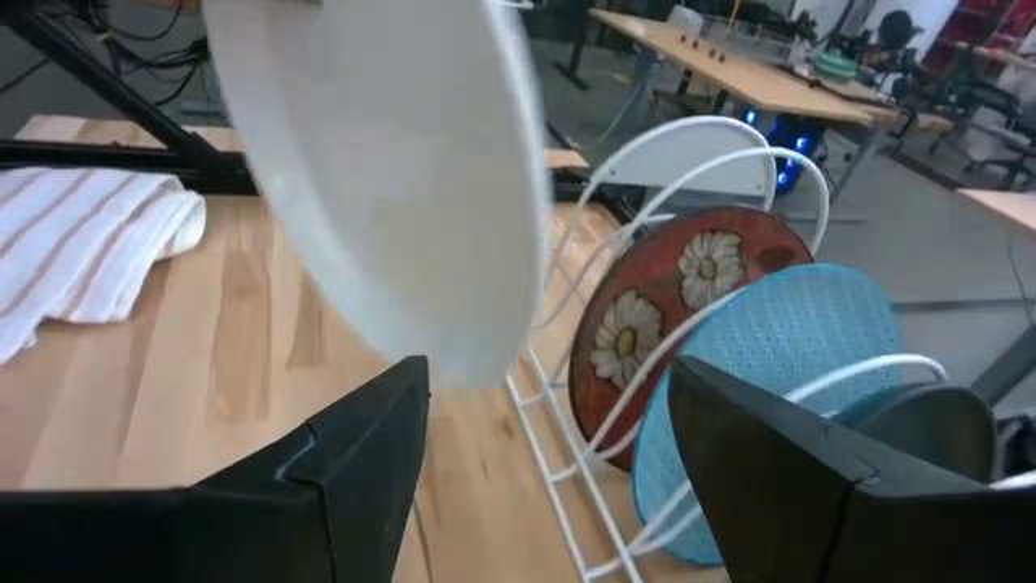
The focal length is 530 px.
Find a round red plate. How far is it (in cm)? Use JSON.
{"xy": [717, 248], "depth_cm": 37.1}
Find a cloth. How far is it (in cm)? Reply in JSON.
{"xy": [94, 221], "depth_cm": 45.2}
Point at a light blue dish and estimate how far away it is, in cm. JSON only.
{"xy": [806, 323], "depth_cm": 31.4}
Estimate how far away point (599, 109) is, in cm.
397.0
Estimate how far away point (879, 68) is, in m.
2.983
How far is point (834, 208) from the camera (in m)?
3.314
